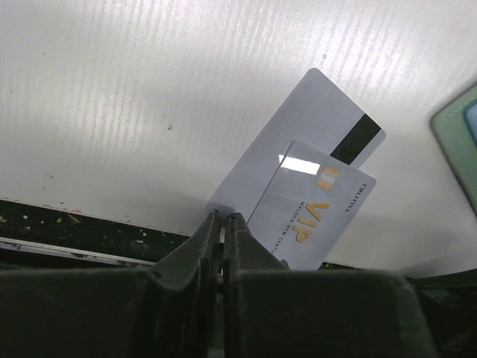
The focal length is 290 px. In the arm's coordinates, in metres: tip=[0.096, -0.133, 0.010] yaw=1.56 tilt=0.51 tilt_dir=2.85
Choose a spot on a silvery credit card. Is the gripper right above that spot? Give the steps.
Silvery credit card: pixel (314, 197)
Going straight down, the gripper lands at: (227, 218)
Offset right in the image ~ 0.045 m
Offset up in the image ~ 0.008 m
Image right, in the arm's axes = (cos(yaw), sin(yaw)) = (cos(1.56), sin(1.56)) = (0.011, 1.000)
Image up, in the arm's axes = (-sin(yaw), cos(yaw)) = (-1.000, 0.011)
Move = offset right * image right + offset up * image up = 0.045 * (0.011, 1.000) + 0.008 * (-1.000, 0.011) = (-0.008, 0.045) m
New position = tip + move = (0.096, -0.133) + (-0.008, 0.045) = (0.088, -0.088) m
Distance to move = sqrt((-0.008)**2 + 0.045**2) = 0.046 m
Lined up (within 0.02 m)? 0.046 >= 0.02, so no
